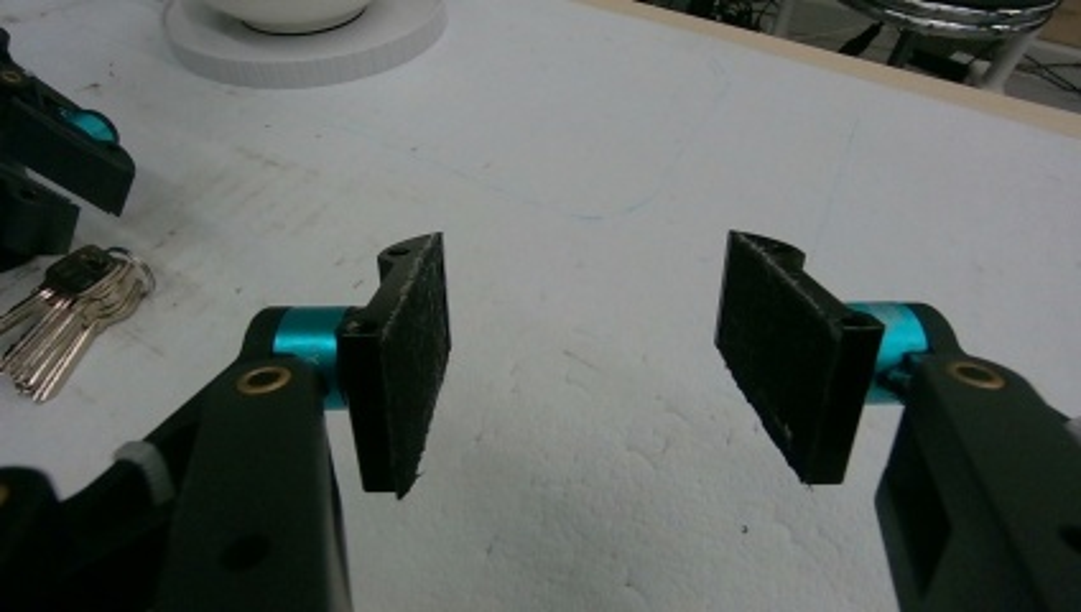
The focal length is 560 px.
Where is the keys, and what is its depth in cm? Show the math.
Pixel: (65, 317)
Edges: (39, 287), (93, 338)
Span in pixels = √((93 − 39)² + (338 − 287)²) = 74 px
Real span ≈ 2.5 cm
Depth = focal length × real span ÷ span in pixels = 560 × 2.5 ÷ 74 = 18.9 cm
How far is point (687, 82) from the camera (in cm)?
31.3
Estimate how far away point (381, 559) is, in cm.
14.5
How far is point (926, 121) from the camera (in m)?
0.292
